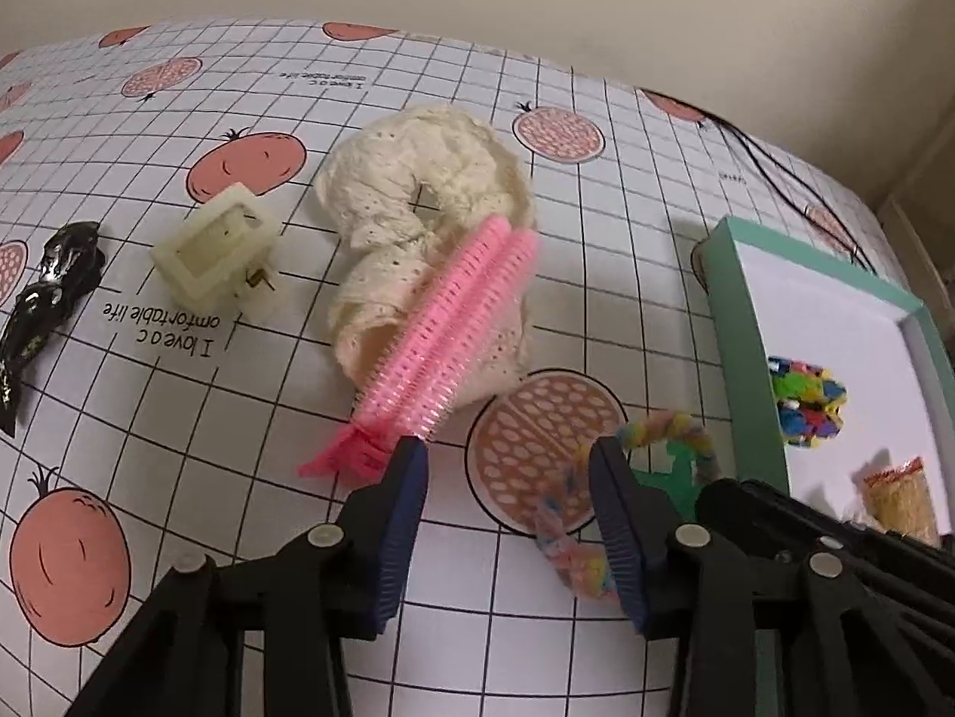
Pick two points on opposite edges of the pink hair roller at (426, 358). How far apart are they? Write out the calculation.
True span ≈ 2.4 cm
Edges: (397, 338), (461, 384)
Span in the image = √((461 - 397)² + (384 - 338)²) = 79 px
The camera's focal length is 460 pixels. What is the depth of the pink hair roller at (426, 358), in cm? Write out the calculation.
Depth = focal length × true span / span in the image = 460 × 2.4 / 79 = 14.0 cm
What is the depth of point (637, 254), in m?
0.243
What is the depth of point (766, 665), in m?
0.128
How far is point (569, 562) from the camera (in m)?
0.144
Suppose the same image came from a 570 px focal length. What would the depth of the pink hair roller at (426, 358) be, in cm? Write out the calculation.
Depth = focal length × true span / span in the image = 570 × 2.4 / 79 = 17.3 cm
